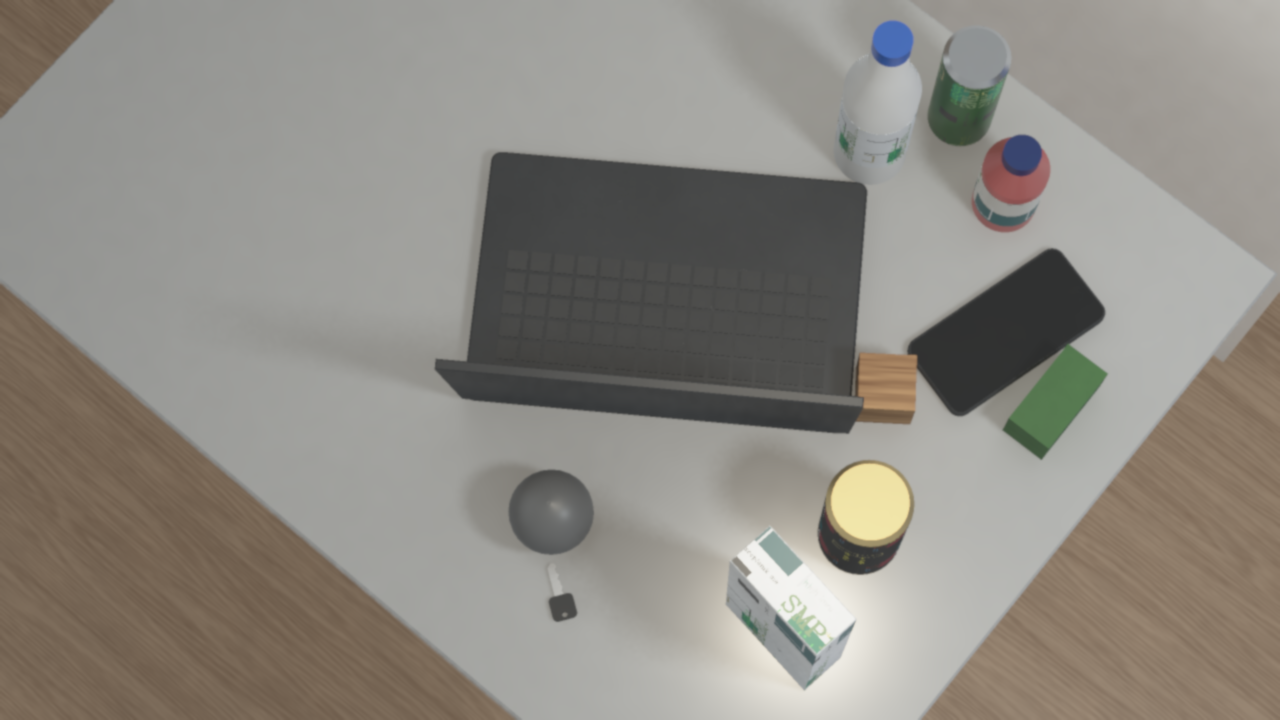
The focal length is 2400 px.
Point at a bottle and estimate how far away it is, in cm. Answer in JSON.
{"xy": [1010, 183], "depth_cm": 187.9}
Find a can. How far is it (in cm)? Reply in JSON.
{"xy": [968, 85], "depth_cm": 186.1}
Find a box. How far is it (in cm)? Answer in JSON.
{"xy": [788, 608], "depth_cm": 170.1}
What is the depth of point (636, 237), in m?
1.96
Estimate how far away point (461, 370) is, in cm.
173.7
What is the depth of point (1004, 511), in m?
1.90
